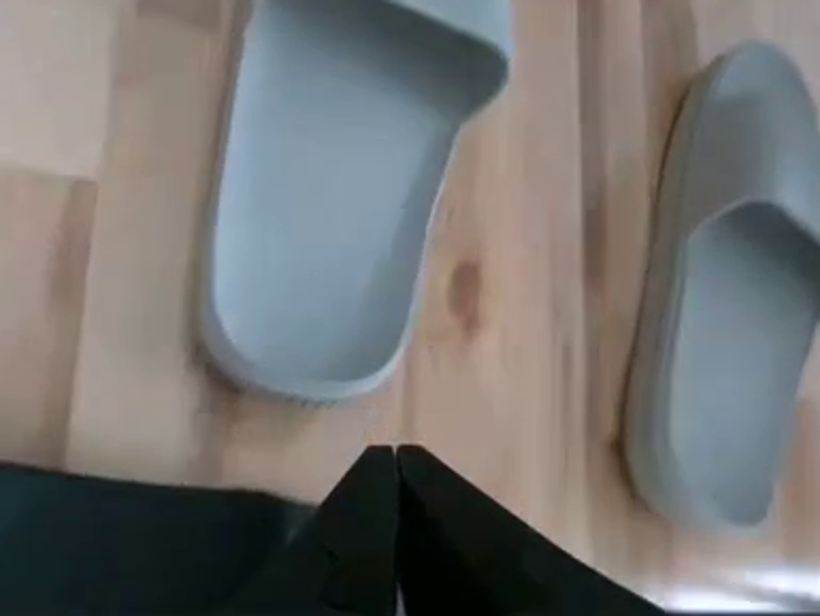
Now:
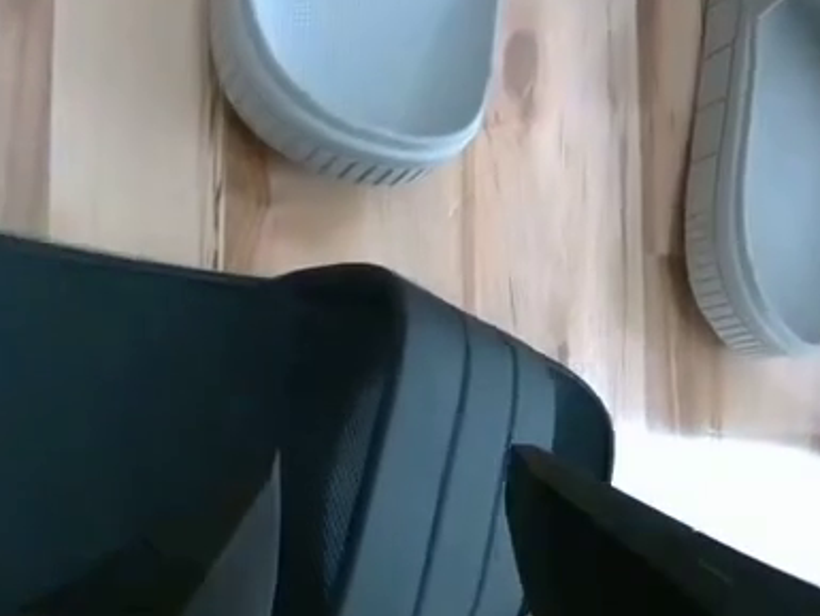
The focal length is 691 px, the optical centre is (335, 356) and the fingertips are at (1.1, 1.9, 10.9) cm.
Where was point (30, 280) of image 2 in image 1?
[54, 494]
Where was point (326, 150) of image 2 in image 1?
[268, 392]
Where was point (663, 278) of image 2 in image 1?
[609, 460]
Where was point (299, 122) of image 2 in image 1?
[245, 377]
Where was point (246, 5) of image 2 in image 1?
[210, 302]
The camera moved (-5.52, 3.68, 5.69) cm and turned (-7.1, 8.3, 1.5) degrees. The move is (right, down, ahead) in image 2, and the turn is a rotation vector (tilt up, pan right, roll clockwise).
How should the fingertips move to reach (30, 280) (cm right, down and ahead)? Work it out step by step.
In image 1: (54, 494)
Lens distortion: small
Corrected for the turn = (54, 494) rotated by (7.1, -8.3, -1.5) degrees = (-61, 422)
Disparity in y = 422 − 280 = 142 px
Pixels from centre = 422 − 356 = 66 px
Depth = (focal length × move down − pixels from centre × move ahead) / disparity = (691 × 3.68 − 66 × 5.69) / 142 = (2542.88 − 375.54) / 142 = 2167.34 / 142 = 15.3 cm
Right of the camera = (x − centre x) × depth / focal length = (30 − 335) × 15.3 / 691 = -6.8 cm
Down from the camera = (y − centre y) × depth / focal length = (280 − 356) × 15.3 / 691 = -1.7 cm
Offset = (right, down, depth) − fingertips = (-6.8, -1.7, 15.3) − (1.1, 1.9, 10.9) = (-7.9, -3.6, 4.4) cm
Between the fingers? no
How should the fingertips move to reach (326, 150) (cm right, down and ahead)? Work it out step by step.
In image 1: (268, 392)
Lens distortion: small
Corrected for the turn = (268, 392) rotated by (7.1, -8.3, -1.5) degrees = (164, 309)
Disparity in x = 164 − 326 = -162 px
Pixels from centre = 164 − 335 = -171 px
Depth = (focal length × move right − pixels from centre × move ahead) / disparity = (691 × (-5.52) − (-171) × 5.69) / (-162) = (-3814.32 − (-972.99)) / (-162) = -2841.33 / (-162) = 17.5 cm
Right of the camera = (x − centre x) × depth / focal length = (326 − 335) × 17.5 / 691 = -0.2 cm
Down from the camera = (y − centre y) × depth / focal length = (150 − 356) × 17.5 / 691 = -5.2 cm
Offset = (right, down, depth) − fingertips = (-0.2, -5.2, 17.5) − (1.1, 1.9, 10.9) = (-1.3, -7.1, 6.6) cm
Between the fingers? no
